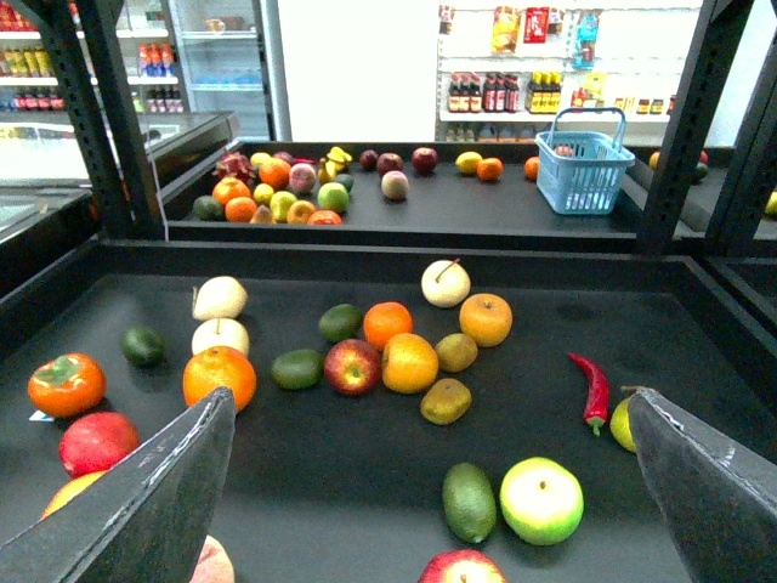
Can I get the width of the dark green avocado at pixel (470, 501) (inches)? about 2.2 inches
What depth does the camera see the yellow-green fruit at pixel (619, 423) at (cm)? about 63.0 centimetres
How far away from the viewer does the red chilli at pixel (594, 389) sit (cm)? about 70.4 centimetres
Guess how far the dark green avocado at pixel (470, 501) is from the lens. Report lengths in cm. about 50.9 centimetres
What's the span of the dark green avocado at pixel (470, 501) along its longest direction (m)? about 0.083 metres
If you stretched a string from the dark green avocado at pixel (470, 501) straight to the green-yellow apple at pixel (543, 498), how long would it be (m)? about 0.075 metres
